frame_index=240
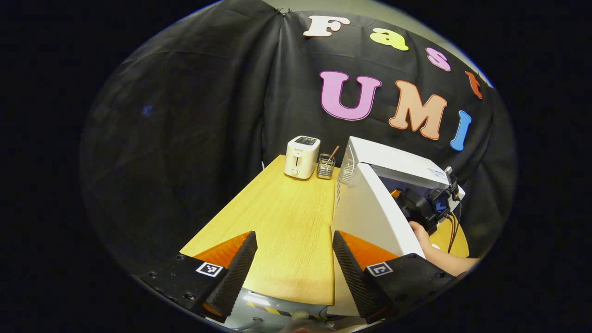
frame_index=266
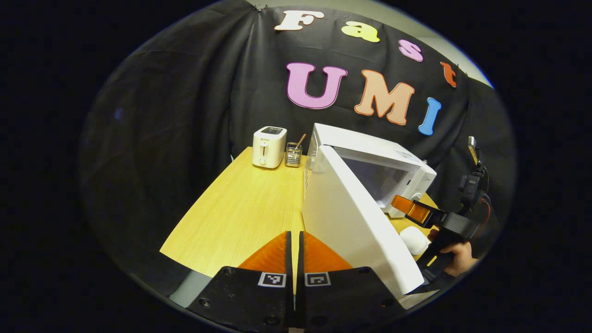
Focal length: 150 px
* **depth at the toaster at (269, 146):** 56.1 centimetres
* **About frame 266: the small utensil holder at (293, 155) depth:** 69.2 centimetres
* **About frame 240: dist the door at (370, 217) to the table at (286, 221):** 26.4 centimetres
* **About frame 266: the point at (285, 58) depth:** 57.9 centimetres
